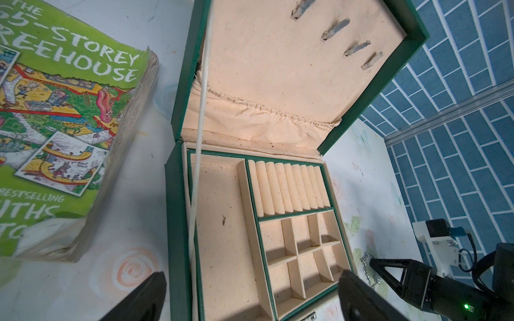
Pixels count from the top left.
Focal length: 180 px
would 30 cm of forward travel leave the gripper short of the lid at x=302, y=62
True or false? False.
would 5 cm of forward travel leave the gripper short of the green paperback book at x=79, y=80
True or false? True.
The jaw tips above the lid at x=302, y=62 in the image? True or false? False.
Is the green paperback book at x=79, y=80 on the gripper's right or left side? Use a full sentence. To bring the tool in line with the green paperback book at x=79, y=80, nudge it left.
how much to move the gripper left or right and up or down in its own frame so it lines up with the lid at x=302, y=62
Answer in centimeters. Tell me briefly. Go 5.1 cm to the right and 9.8 cm up.
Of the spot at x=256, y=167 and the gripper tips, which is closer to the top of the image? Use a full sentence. The spot at x=256, y=167 is closer to the top edge than the gripper tips.
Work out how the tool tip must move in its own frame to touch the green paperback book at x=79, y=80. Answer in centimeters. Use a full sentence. It's 15.1 cm to the left, 8.4 cm up and 11.3 cm forward.
